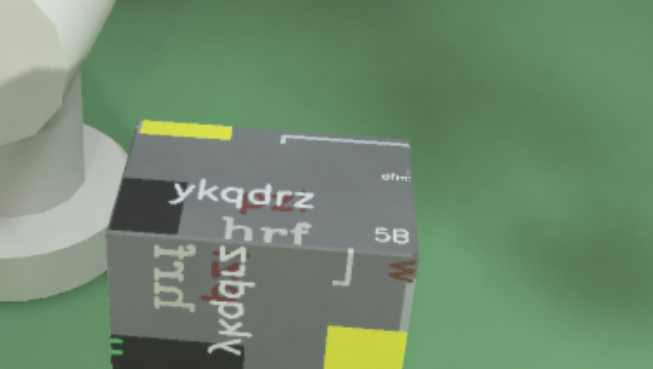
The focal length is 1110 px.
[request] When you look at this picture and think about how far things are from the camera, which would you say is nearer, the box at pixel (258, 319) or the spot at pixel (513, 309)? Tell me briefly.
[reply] The box at pixel (258, 319) is closer.
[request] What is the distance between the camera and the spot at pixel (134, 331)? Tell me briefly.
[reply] The depth is 0.341 m.
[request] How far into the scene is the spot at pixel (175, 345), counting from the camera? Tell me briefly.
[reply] Close to 0.344 m.
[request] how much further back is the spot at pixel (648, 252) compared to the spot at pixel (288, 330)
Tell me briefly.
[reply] That's about 0.264 m.
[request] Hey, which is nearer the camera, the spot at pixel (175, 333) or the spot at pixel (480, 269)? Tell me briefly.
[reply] The spot at pixel (175, 333) is closer.
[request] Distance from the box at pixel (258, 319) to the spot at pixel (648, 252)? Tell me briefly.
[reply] My estimate is 0.326 m.
